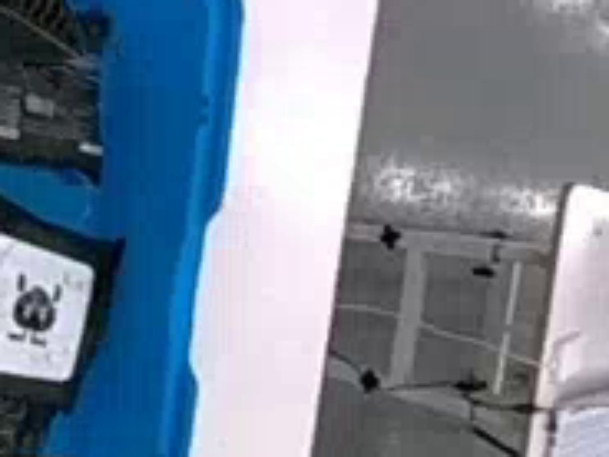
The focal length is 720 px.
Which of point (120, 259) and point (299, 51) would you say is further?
point (299, 51)

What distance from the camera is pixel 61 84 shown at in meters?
0.326

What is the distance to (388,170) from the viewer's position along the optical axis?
189.5 centimetres

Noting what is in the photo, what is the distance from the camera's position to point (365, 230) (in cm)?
138.4

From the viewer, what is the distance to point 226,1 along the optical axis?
351 millimetres

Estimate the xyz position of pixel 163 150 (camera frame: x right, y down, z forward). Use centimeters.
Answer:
(-7.0, -3.9, 36.5)

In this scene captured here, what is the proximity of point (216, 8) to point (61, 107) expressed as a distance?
88 millimetres

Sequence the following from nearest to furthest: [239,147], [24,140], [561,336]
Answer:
[24,140] → [239,147] → [561,336]

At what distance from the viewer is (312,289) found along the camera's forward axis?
532 mm

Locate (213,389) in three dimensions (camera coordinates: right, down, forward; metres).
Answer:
(-0.060, 0.107, 0.477)

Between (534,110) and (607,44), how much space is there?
1.946 feet

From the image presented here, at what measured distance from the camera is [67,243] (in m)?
0.343

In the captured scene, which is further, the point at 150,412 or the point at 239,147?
the point at 239,147

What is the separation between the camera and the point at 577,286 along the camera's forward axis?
40.95 inches

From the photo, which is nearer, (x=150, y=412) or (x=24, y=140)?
(x=24, y=140)

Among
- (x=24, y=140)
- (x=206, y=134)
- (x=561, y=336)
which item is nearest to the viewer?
(x=24, y=140)

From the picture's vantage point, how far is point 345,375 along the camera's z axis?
1336 millimetres

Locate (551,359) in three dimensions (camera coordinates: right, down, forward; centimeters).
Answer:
(35.1, 18.6, 99.3)

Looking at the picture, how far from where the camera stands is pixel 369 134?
181.2 centimetres

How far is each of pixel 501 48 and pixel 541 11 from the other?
268mm

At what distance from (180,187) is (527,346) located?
2404 mm

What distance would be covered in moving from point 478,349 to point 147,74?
2.038 metres

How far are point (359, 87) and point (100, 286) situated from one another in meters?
0.261
